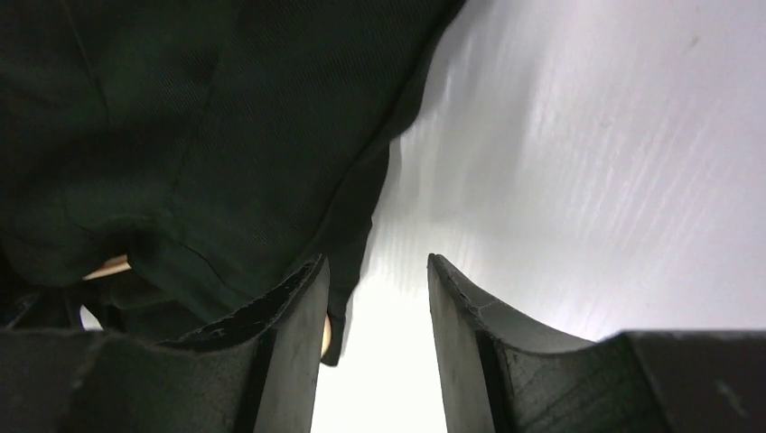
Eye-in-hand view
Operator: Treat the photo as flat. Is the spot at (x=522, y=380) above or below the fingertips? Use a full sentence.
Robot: In the photo, the spot at (x=522, y=380) is below the fingertips.
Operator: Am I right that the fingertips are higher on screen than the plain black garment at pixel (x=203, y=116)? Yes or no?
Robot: No.
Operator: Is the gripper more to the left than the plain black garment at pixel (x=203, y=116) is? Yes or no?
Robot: No.
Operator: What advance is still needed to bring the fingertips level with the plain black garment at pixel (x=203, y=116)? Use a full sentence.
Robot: Along the gripper's pointing direction, the plain black garment at pixel (x=203, y=116) lies ahead of the fingertips by 4.5cm.
